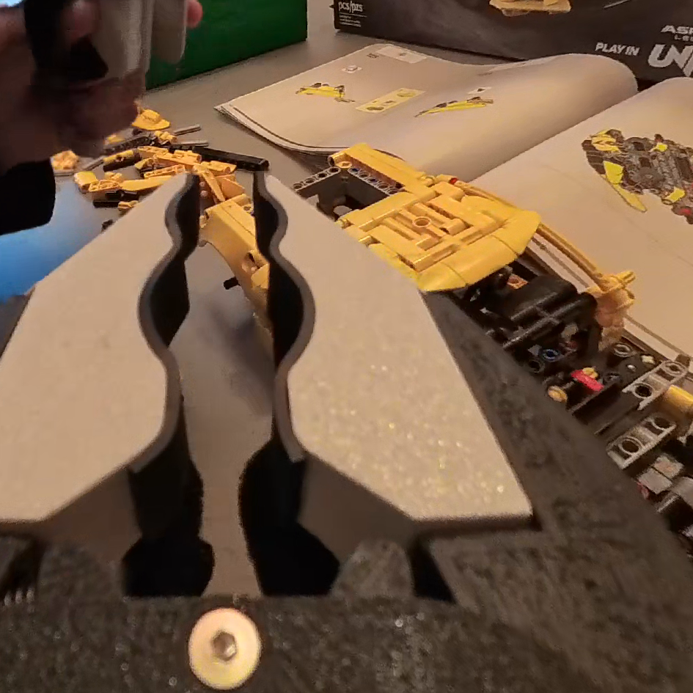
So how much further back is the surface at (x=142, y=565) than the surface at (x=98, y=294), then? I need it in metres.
In this image, the surface at (x=142, y=565) is behind the surface at (x=98, y=294) by roughly 0.119 m.
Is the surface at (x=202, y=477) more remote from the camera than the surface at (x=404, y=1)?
No
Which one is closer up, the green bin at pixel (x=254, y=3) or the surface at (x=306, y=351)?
Looking at the green bin at pixel (x=254, y=3) and the surface at (x=306, y=351), what sits nearer the lens is the surface at (x=306, y=351).
